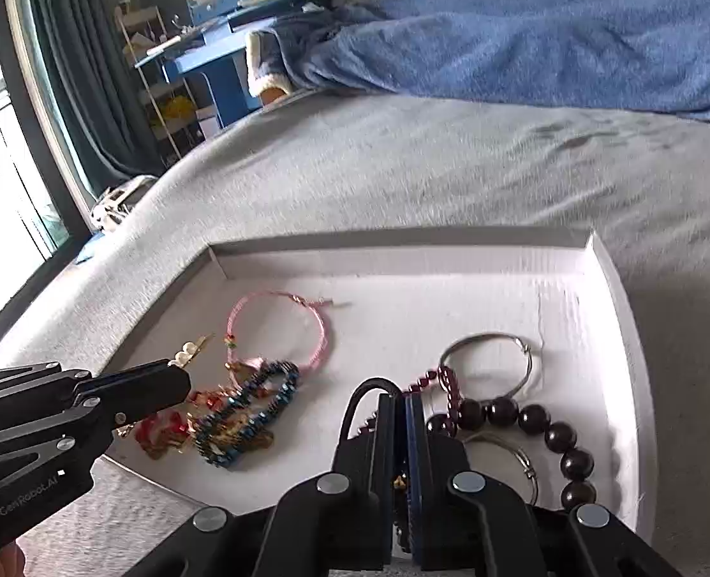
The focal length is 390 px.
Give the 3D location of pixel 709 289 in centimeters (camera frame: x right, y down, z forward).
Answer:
(23.9, -0.4, 18.6)

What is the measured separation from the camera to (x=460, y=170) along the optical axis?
391mm

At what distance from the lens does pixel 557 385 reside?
0.170 meters

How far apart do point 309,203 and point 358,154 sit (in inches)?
5.10

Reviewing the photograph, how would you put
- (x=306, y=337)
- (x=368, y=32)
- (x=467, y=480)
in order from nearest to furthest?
(x=467, y=480) → (x=306, y=337) → (x=368, y=32)

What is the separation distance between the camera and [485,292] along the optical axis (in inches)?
9.19

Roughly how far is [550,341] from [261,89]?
91.8 centimetres

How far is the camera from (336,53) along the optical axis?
31.51 inches

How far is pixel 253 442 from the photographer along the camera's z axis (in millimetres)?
189

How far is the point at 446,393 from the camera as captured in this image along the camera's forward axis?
17.9 cm

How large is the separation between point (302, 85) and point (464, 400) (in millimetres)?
888

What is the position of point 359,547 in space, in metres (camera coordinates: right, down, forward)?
(0.000, 0.049, 0.063)

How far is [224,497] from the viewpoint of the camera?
168mm

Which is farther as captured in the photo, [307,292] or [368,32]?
[368,32]

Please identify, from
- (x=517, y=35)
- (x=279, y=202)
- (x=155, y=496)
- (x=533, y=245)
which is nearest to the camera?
(x=155, y=496)

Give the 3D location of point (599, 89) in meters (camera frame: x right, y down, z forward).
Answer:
(0.443, -0.386, 0.562)

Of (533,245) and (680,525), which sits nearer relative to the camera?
(680,525)

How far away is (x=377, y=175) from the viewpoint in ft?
1.404

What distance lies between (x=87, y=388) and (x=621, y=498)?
0.224 meters

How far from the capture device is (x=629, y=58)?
51.3 cm

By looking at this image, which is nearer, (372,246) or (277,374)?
(277,374)

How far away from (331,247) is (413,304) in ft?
0.238

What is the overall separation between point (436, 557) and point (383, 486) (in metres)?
0.022
